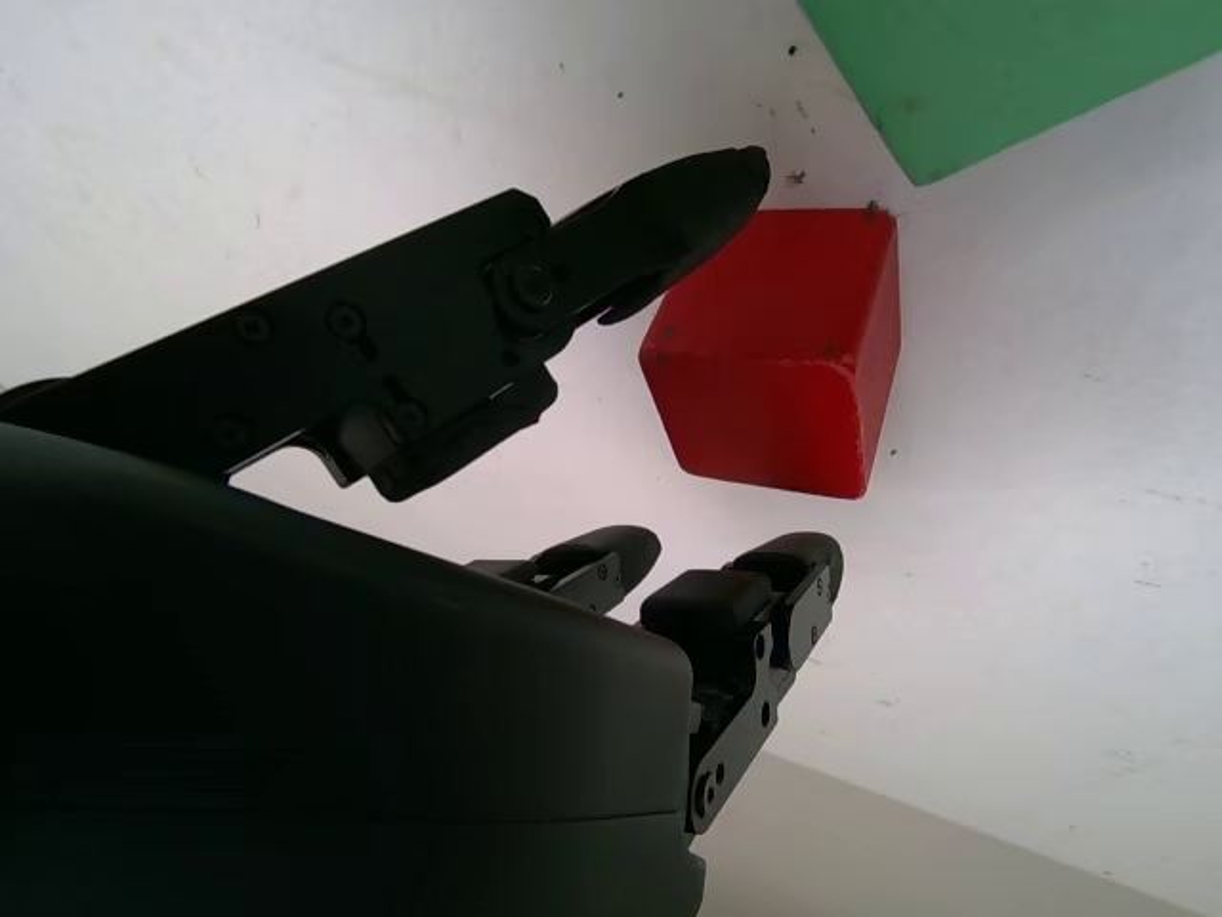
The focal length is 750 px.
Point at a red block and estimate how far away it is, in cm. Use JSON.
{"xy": [774, 354], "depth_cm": 15.1}
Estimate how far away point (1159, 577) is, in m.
0.23
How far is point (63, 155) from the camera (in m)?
0.27
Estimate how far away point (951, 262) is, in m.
0.17
